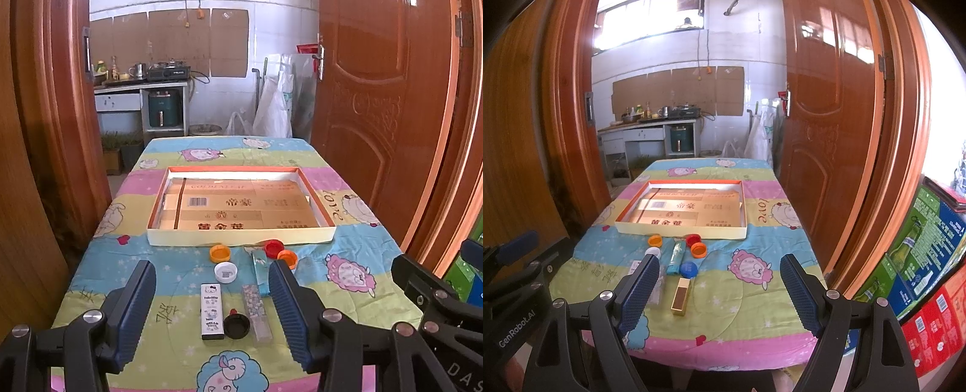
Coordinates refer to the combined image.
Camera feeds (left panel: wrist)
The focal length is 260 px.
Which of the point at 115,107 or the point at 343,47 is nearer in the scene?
the point at 343,47

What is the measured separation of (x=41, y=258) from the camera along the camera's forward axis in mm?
249

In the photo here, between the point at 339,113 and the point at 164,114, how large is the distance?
133.9cm

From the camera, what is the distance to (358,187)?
0.956 meters

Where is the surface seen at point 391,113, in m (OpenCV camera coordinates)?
(0.496, -0.265, 0.712)

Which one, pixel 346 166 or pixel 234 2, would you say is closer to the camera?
pixel 346 166

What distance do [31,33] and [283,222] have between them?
1.638 ft

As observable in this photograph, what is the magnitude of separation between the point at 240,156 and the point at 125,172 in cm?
159.4

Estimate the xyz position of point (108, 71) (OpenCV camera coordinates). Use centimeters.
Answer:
(-117.3, -114.1, 191.5)

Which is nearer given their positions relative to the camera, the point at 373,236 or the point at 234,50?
the point at 373,236

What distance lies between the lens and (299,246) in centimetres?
39.4

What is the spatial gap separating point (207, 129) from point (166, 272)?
1.990 meters

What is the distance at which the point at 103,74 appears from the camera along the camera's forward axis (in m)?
1.660

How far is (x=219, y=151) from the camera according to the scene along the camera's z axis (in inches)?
29.09

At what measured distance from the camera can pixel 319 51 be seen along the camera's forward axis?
1.115 metres

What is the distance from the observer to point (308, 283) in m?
0.331

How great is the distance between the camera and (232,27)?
1944 millimetres
